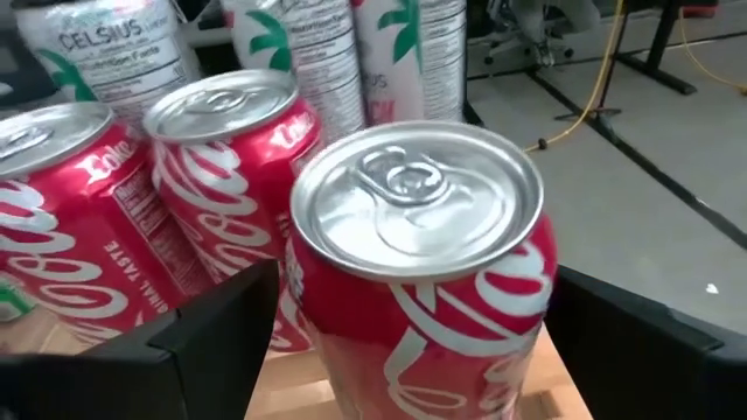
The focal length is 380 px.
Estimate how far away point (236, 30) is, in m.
0.161
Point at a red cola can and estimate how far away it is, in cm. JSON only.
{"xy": [235, 128], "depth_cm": 11.6}
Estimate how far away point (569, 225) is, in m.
1.589
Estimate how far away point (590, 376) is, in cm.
8.3
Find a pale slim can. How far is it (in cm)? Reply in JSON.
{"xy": [388, 18], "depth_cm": 16.9}
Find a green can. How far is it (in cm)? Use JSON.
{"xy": [16, 303], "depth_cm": 43.2}
